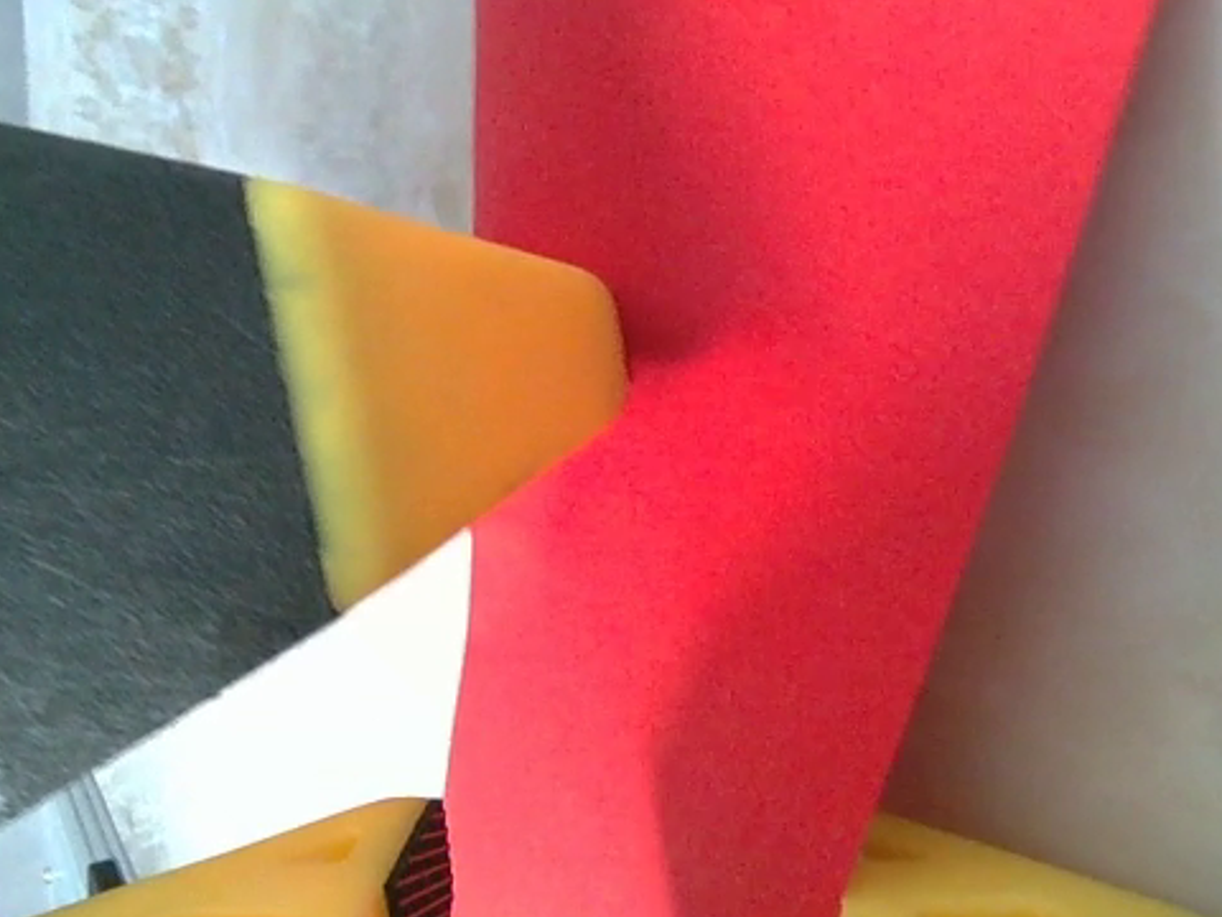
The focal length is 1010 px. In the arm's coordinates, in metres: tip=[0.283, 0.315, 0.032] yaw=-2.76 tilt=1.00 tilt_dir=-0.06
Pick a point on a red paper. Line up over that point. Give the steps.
Red paper: at (803, 87)
Where the gripper would land: (712, 811)
Offset right in the image ≈ 0.008 m
Offset up in the image ≈ 0.069 m
Image right, in the arm's axes = (cos(yaw), sin(yaw)) = (cos(-2.76), sin(-2.76)) = (-0.928, -0.372)
Image up, in the arm's axes = (-sin(yaw), cos(yaw)) = (0.372, -0.928)
Move = offset right × image right + offset up × image up = 0.008 × (-0.928, -0.372) + 0.069 × (0.372, -0.928) = (0.018, -0.067) m
Goal = tip + move = (0.283, 0.315) + (0.018, -0.067) = (0.301, 0.248) m
Length of the move = √(0.018² + (-0.067)²) = 0.069 m
Lined up before the move (within 0.02 m)? 0.069 ≥ 0.02, so no
